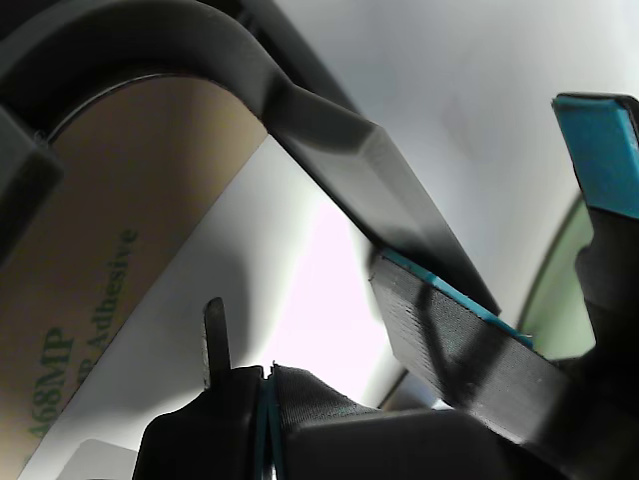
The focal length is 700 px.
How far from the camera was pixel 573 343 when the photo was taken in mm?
535

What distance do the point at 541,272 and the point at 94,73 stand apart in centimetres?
48.6

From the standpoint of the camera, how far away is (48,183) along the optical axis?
0.230 ft

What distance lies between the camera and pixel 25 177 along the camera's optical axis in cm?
6.8

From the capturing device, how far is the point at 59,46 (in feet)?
0.278

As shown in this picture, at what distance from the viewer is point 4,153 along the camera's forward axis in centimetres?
7.0

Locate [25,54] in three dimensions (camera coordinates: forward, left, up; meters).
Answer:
(0.082, 0.042, 0.028)

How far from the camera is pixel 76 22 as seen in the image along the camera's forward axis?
85 millimetres

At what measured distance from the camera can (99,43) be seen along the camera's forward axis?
0.089 metres

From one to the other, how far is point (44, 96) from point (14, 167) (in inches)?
0.91

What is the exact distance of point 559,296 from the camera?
52.9cm

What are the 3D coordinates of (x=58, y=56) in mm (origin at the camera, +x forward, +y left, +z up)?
(85, 38, 28)

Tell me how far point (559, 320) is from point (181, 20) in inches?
19.29

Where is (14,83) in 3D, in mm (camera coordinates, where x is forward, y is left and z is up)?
(82, 44, 24)

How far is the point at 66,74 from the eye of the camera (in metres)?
0.088
